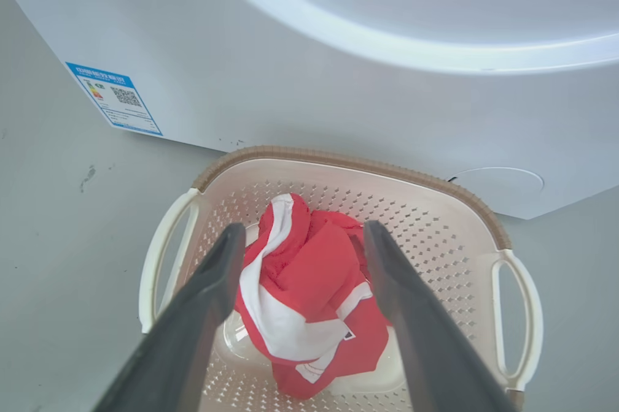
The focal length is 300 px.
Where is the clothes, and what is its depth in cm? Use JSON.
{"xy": [307, 300], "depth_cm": 24.8}
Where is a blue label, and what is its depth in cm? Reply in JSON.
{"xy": [114, 97], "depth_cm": 34.3}
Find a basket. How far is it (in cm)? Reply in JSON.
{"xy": [473, 214], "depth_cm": 29.8}
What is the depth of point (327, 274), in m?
0.275
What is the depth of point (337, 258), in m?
0.290
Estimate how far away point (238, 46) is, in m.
0.244
